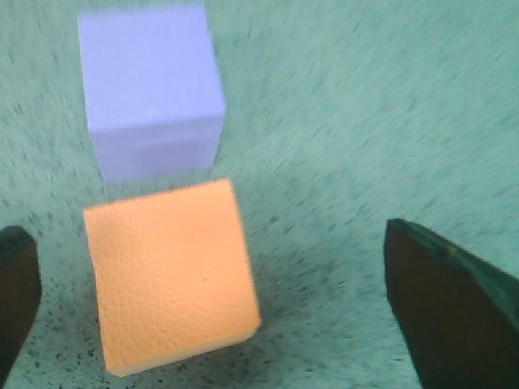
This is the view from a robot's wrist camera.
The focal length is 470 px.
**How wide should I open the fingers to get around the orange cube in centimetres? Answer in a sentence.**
I'd put it at 5.7 centimeters.

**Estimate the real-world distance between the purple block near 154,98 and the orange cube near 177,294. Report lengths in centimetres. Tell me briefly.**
Just about 8.5 centimeters.

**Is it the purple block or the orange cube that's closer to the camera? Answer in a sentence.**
It's the orange cube.

